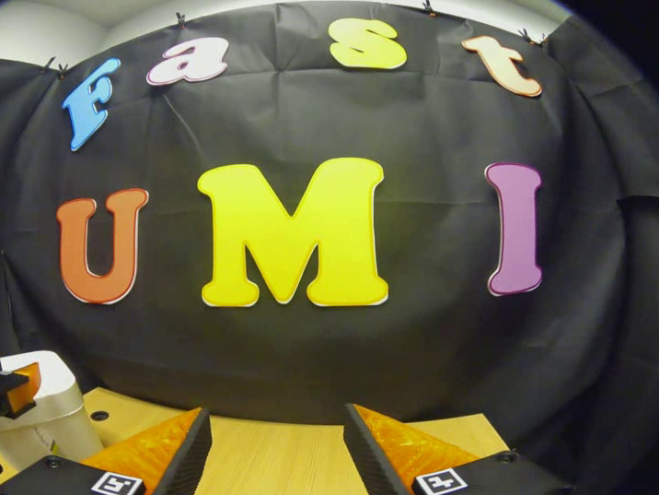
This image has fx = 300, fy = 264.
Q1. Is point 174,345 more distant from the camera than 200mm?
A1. yep

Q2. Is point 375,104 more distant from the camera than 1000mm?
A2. nope

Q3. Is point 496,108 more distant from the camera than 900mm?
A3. nope

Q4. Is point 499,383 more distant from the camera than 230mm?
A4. yep

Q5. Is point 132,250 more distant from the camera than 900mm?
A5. nope

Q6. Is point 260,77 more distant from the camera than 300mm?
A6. yep

